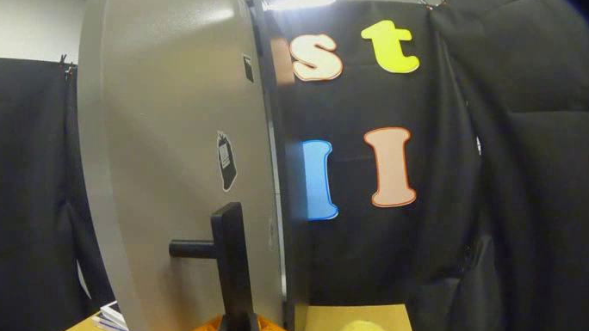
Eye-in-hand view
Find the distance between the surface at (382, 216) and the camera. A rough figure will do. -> Approximately 93 cm
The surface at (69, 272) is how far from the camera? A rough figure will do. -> Approximately 80 cm
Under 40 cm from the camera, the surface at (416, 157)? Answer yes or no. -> No
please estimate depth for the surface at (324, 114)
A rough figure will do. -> Approximately 95 cm
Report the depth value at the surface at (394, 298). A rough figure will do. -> Approximately 92 cm
